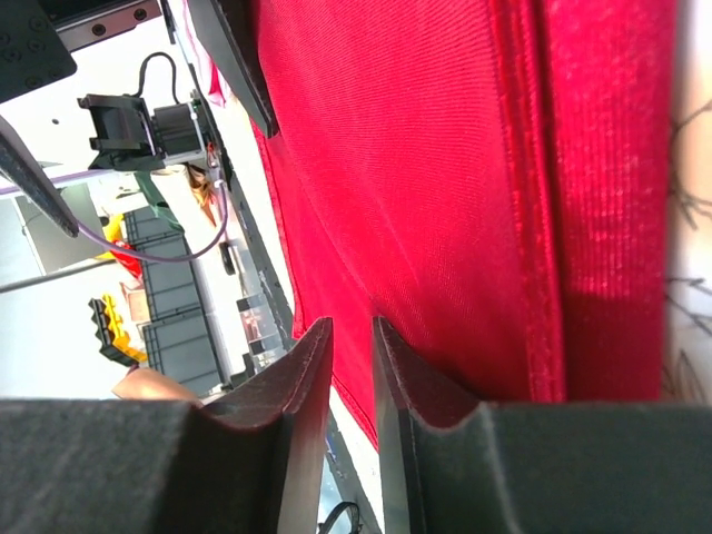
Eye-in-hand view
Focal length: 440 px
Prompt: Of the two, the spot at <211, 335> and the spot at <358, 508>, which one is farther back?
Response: The spot at <211, 335> lies farther out.

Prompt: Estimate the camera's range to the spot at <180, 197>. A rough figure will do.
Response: About 0.94 metres.

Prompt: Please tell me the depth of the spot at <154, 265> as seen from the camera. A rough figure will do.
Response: The depth is 2.69 metres.

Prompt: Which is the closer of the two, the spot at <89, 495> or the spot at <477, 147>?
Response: the spot at <89, 495>

